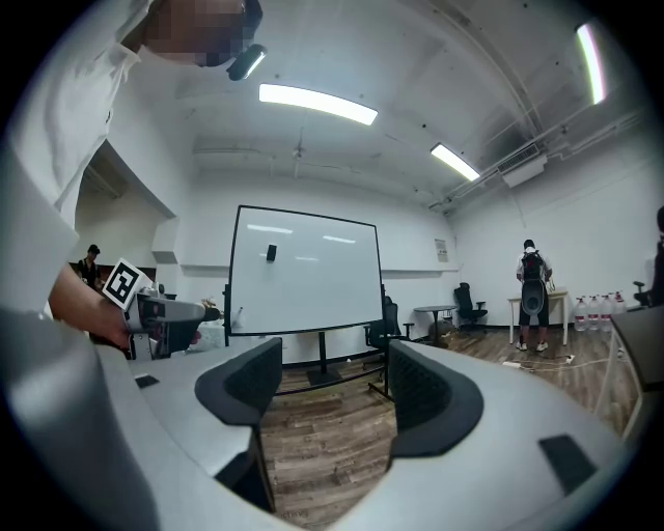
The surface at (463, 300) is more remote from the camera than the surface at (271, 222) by 2.11 metres.
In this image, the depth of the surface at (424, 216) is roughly 3.56 metres.
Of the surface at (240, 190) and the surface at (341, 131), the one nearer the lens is the surface at (341, 131).
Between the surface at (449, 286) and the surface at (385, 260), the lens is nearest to the surface at (385, 260).
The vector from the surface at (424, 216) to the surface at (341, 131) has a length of 2.82 metres.
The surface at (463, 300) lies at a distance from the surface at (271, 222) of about 4.48 metres.
